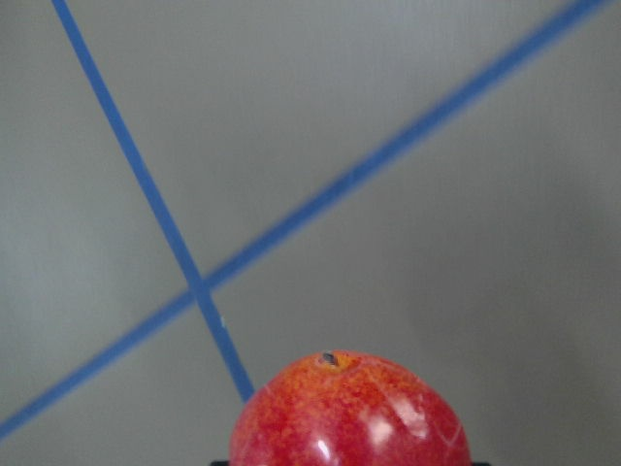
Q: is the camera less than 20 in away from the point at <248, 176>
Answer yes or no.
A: yes
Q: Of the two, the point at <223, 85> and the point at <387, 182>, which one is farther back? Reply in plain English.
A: The point at <223, 85> is further away.
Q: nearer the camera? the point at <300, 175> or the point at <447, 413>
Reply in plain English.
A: The nearer one is the point at <447, 413>.
